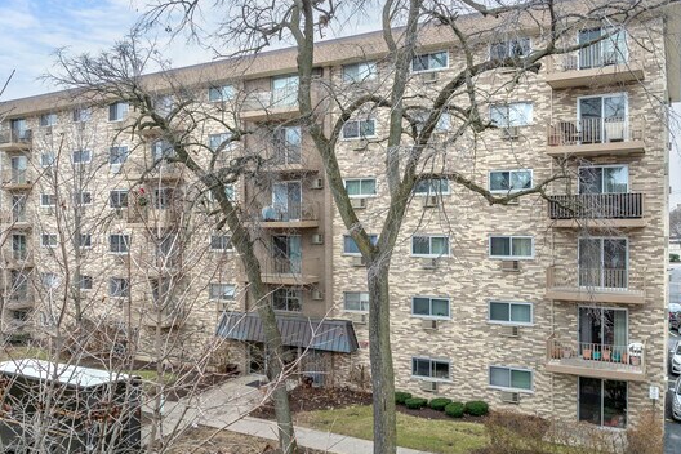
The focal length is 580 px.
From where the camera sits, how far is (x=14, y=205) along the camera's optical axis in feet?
18.2

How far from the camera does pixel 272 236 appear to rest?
22.5 metres

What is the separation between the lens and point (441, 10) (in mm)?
12262

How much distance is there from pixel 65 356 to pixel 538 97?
47.3 feet

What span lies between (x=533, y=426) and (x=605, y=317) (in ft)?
14.5

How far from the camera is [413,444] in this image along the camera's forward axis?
1539cm

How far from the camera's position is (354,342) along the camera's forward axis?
67.8 ft

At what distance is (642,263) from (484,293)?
460 cm

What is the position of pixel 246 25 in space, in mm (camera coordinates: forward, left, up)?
(14667, 2374, 5121)

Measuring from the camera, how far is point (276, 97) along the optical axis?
72.1 feet

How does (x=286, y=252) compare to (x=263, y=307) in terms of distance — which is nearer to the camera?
(x=263, y=307)

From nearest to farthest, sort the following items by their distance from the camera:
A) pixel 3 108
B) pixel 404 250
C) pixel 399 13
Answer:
pixel 399 13 < pixel 404 250 < pixel 3 108

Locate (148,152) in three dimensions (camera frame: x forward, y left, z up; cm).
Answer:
(2508, 830, 321)

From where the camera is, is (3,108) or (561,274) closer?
(561,274)

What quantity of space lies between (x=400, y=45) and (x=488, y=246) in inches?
314

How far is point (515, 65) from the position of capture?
11.6 metres

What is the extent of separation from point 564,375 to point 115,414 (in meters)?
15.3

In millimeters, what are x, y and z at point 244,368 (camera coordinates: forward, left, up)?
(22818, 3769, -5531)

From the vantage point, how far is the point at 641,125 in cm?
1603

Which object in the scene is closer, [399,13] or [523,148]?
[399,13]

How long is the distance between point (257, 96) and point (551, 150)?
31.0 feet

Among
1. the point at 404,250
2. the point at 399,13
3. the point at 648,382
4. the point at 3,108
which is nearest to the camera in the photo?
the point at 399,13

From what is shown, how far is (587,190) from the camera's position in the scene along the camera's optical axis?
52.1 ft
